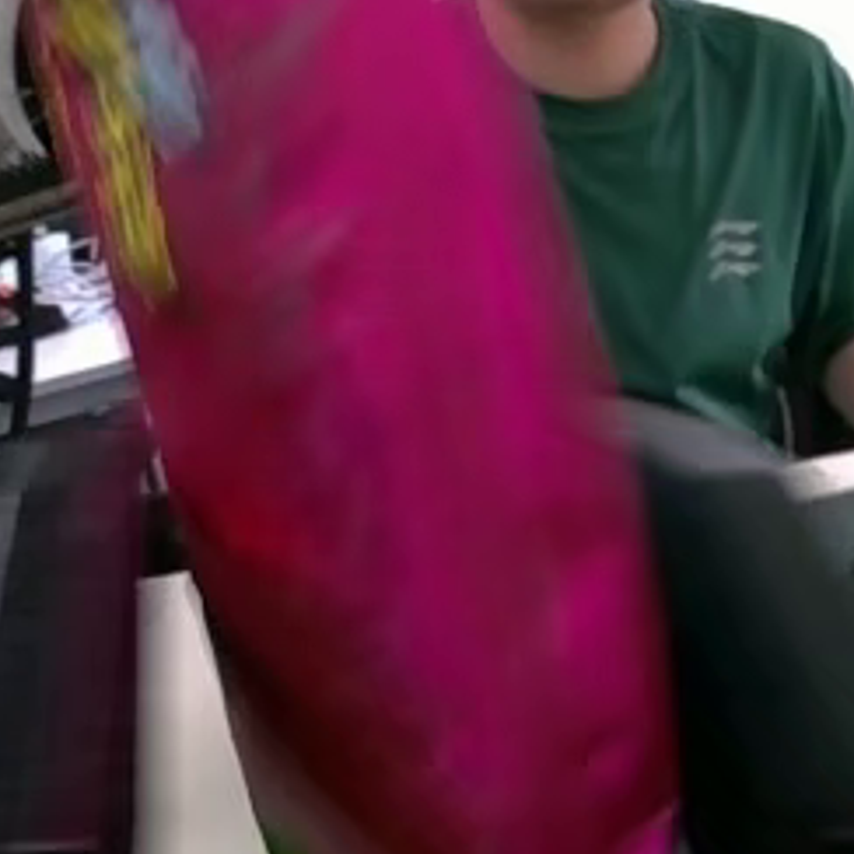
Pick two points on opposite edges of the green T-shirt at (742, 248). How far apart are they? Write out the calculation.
Physical span ≈ 25.7 cm
Opposite edges: (658, 44), (801, 390)
Apparent span = √((801 − 658)² + (390 − 44)²) = 374 px
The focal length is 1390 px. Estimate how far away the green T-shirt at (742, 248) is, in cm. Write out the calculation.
Depth = focal length × physical span ÷ apparent span = 1390 × 25.7 ÷ 374 = 95.5 cm
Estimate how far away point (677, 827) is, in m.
0.06
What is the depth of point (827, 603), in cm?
6.3
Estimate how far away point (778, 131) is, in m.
0.91
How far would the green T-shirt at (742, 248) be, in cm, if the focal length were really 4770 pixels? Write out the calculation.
Depth = focal length × physical span ÷ apparent span = 4770 × 25.7 ÷ 374 = 327.8 cm
